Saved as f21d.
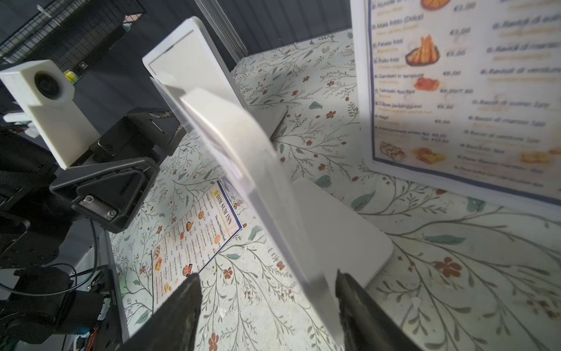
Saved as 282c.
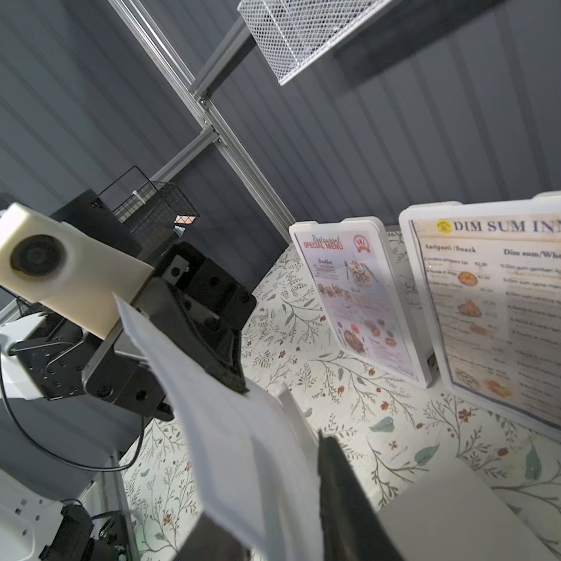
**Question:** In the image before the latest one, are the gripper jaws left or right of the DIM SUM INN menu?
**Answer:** right

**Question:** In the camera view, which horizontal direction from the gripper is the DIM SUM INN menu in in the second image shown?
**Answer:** right

